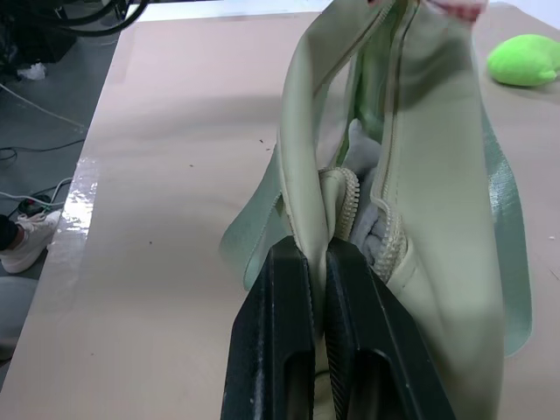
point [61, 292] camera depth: 25.2 cm
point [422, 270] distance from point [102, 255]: 25.4 cm
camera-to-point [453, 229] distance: 9.9 cm
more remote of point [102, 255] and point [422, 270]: point [102, 255]
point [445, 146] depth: 11.7 cm
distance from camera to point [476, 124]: 11.7 cm
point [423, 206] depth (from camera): 10.6 cm
